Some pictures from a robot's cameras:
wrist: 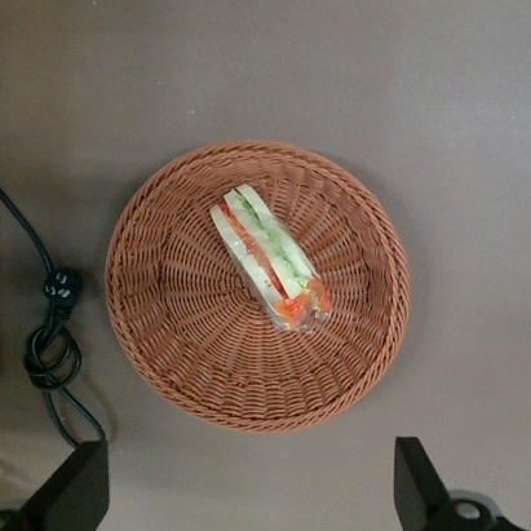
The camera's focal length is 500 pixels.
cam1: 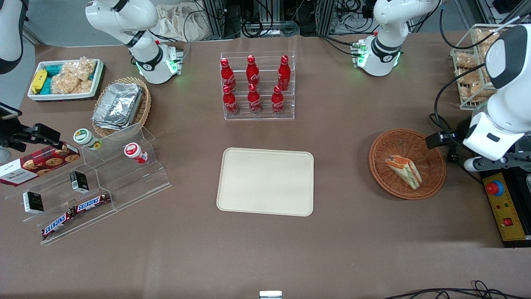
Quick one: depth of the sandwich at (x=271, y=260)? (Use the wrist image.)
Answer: Approximately 0.421 m.
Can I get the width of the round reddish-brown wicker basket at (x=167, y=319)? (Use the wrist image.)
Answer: Approximately 0.290 m.
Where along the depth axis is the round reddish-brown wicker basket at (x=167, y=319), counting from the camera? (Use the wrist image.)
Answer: Approximately 0.532 m.
